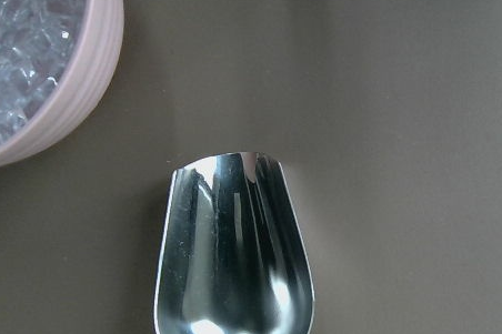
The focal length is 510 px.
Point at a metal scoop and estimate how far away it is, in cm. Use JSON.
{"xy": [233, 304], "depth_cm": 32.5}
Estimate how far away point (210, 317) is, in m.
0.324
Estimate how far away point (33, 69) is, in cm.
29.4
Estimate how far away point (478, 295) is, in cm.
33.0
